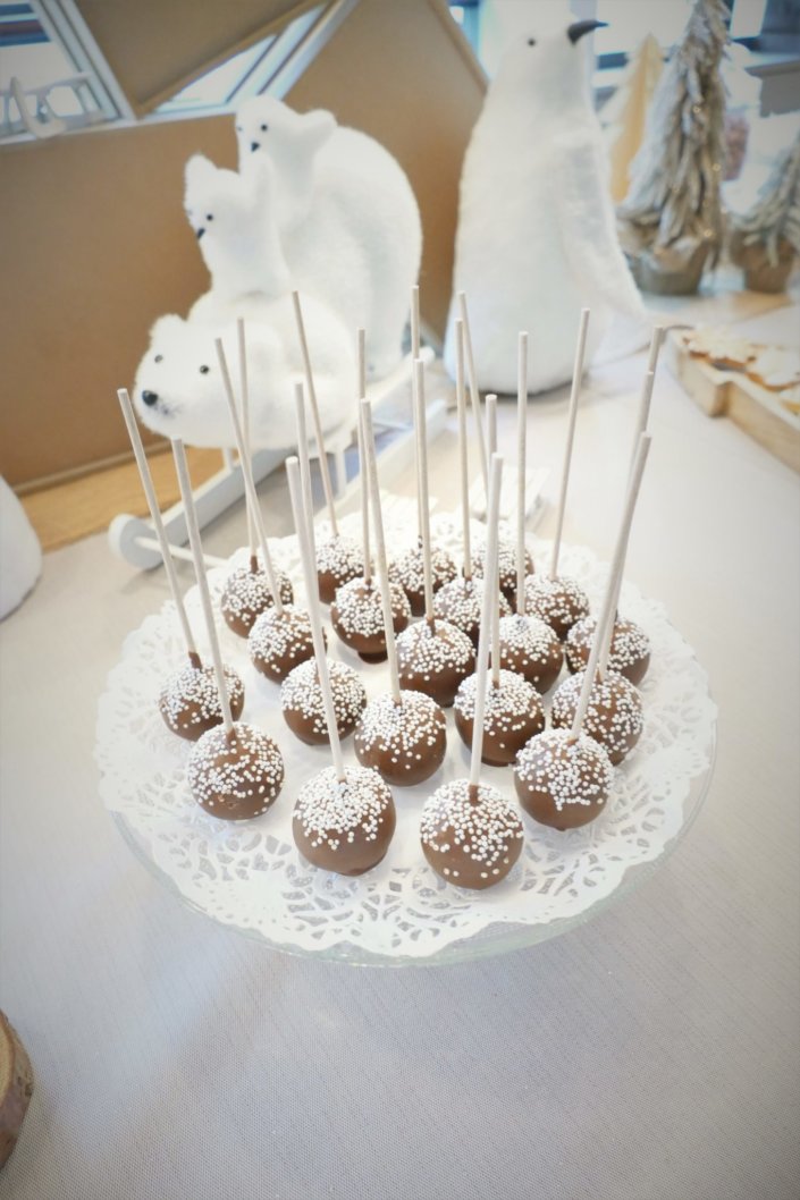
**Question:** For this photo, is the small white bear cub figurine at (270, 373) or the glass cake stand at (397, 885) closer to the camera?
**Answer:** the glass cake stand

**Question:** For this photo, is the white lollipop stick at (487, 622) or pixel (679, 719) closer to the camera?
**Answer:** the white lollipop stick at (487, 622)

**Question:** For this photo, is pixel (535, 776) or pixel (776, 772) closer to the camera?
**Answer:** pixel (535, 776)

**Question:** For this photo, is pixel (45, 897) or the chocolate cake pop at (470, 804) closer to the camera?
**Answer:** the chocolate cake pop at (470, 804)

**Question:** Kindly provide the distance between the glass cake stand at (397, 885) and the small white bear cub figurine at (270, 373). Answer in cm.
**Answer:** 36.9 centimeters

